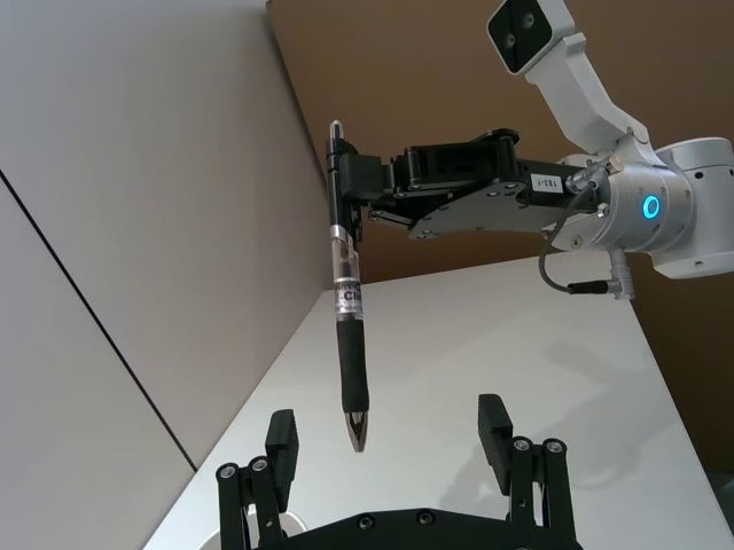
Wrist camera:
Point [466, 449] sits 44.7 centimetres from the camera.
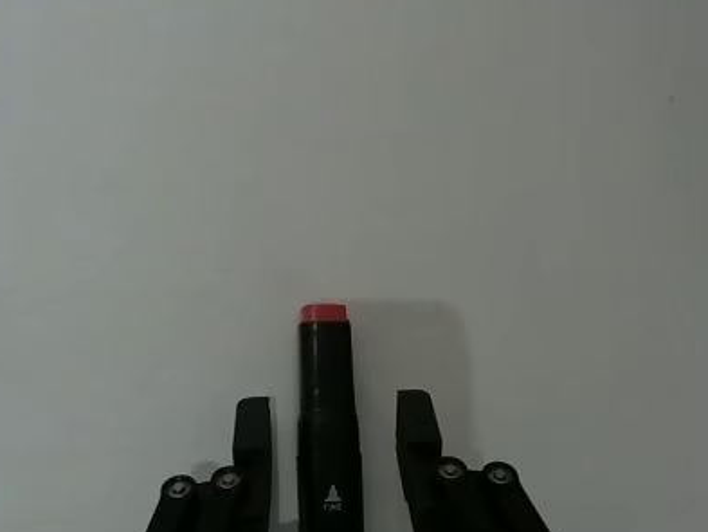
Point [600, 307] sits 21.1 centimetres from the camera.
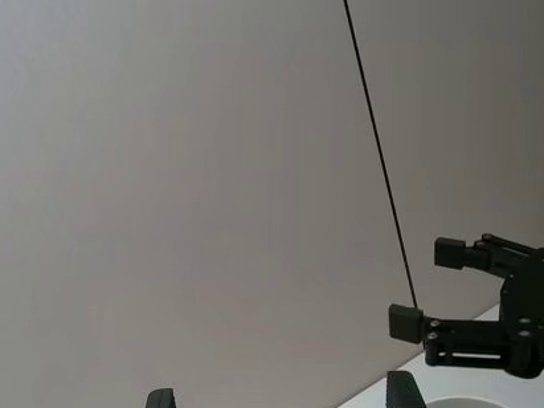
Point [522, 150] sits 71.7 centimetres from the camera.
